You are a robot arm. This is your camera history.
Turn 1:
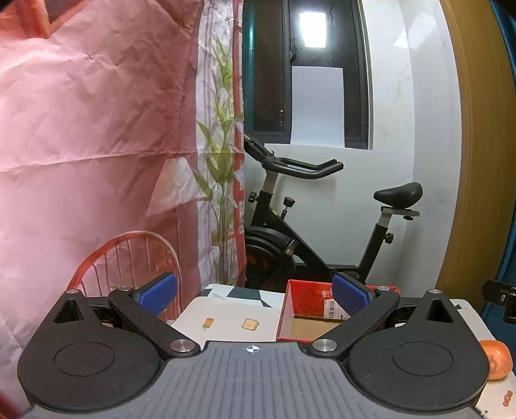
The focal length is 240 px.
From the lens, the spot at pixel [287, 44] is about 128.1 centimeters away.
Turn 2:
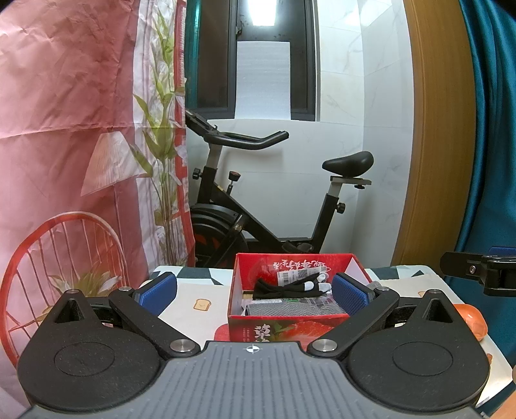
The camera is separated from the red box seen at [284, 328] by 38.9 centimeters.
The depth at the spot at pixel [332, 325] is 38.5 centimeters.
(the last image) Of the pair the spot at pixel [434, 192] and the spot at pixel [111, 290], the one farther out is the spot at pixel [434, 192].
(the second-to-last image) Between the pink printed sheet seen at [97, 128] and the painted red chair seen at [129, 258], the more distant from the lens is the painted red chair.
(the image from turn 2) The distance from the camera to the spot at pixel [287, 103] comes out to 133.8 centimeters.
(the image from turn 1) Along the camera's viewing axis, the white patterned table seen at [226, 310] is 67.7 centimeters out.
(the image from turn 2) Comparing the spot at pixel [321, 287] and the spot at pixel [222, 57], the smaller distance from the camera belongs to the spot at pixel [321, 287].
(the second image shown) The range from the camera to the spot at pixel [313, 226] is 142.1 centimeters.
